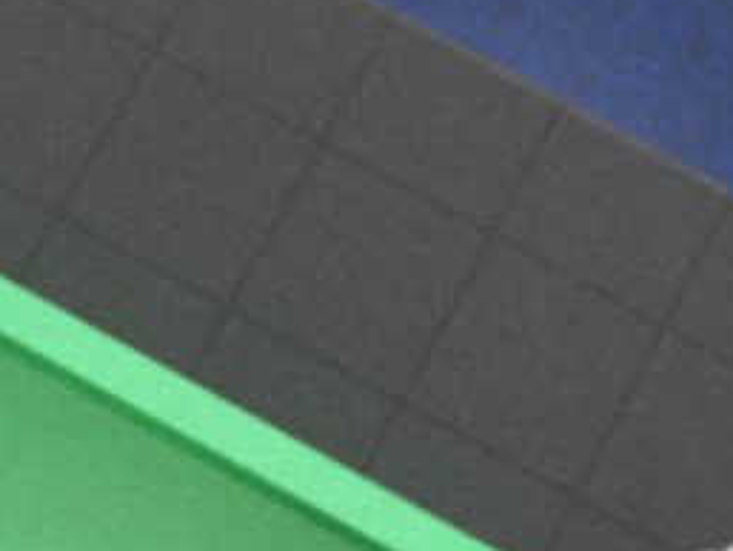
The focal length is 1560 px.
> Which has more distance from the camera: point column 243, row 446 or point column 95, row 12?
Point column 95, row 12.
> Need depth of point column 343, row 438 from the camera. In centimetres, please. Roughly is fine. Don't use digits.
Nineteen centimetres.
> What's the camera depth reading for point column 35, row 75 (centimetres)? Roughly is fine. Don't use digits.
Nineteen centimetres.
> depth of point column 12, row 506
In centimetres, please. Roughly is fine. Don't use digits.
Eighteen centimetres.
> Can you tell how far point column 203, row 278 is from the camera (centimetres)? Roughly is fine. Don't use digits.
Nineteen centimetres.
